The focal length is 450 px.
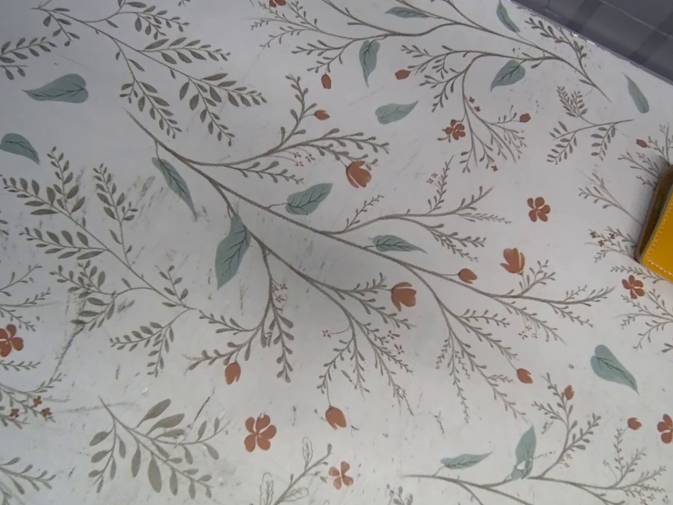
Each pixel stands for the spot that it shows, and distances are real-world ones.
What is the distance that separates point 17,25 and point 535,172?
0.32 meters

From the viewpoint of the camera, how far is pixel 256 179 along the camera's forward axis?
26.4cm

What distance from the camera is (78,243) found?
232 millimetres

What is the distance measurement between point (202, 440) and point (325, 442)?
6.1 cm

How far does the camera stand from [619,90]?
343 millimetres

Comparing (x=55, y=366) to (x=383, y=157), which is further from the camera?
(x=383, y=157)

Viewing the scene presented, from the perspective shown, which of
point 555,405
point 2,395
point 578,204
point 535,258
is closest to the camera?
point 2,395

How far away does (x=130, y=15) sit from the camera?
0.29m

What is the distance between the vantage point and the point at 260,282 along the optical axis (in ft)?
0.80

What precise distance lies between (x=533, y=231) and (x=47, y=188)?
0.28m

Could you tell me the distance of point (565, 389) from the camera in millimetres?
255

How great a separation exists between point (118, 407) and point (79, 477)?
0.107 feet

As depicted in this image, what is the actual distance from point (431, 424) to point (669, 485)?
5.60 inches

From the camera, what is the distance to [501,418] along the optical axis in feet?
0.79

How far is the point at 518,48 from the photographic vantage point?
0.34m

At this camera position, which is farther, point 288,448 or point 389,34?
point 389,34

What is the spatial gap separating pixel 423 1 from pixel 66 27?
230mm

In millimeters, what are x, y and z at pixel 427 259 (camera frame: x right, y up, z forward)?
(53, -5, 267)

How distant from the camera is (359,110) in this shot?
294 millimetres

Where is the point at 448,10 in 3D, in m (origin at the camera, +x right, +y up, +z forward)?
(0.078, 0.156, 0.338)

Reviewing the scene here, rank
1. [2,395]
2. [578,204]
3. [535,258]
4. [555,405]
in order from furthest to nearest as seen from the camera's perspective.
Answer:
[578,204], [535,258], [555,405], [2,395]

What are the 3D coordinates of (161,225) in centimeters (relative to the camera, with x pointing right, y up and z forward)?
(-9.5, 1.3, 24.4)

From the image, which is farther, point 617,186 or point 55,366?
point 617,186
